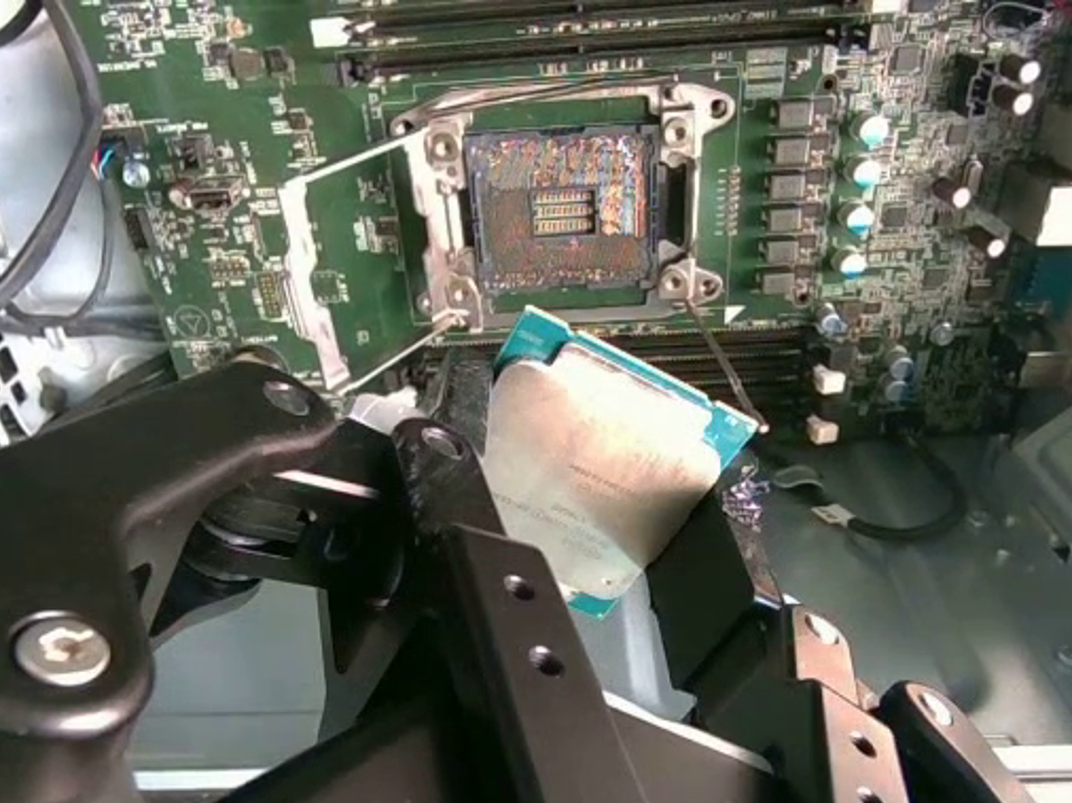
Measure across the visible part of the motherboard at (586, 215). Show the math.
True size ≈ 28.2 cm
Endpoints: (126, 215), (1028, 215)
Apparent size = 1028 - 126 = 902 px
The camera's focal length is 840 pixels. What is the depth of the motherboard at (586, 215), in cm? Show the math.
Depth = focal length × true size / apparent size = 840 × 28.2 / 902 = 26.3 cm
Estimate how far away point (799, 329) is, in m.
0.288
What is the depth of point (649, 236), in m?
0.269
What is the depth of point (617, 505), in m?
0.144
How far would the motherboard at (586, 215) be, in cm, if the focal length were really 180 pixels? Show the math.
Depth = focal length × true size / apparent size = 180 × 28.2 / 902 = 5.6 cm
